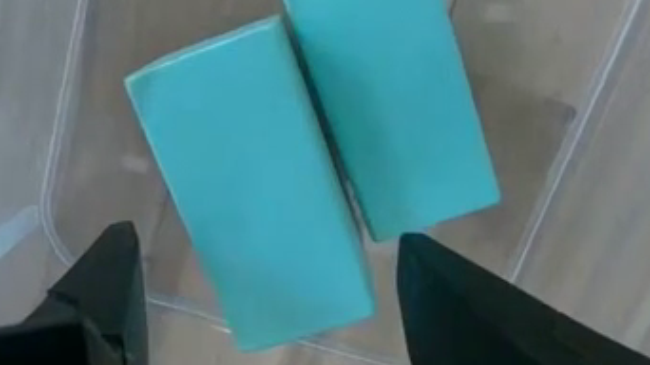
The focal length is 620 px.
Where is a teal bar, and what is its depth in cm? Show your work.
Location: (219, 96)
Edge pixels: (200, 45), (310, 335)
Apparent span = sqrt((310 - 200)^2 + (335 - 45)^2) = 310 px
Actual span ≈ 5.8 cm
Depth = focal length * actual span / apparent span = 620 * 5.8 / 310 = 11.6 cm
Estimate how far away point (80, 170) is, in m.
0.150
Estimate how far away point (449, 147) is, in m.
0.123
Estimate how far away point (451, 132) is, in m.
0.122
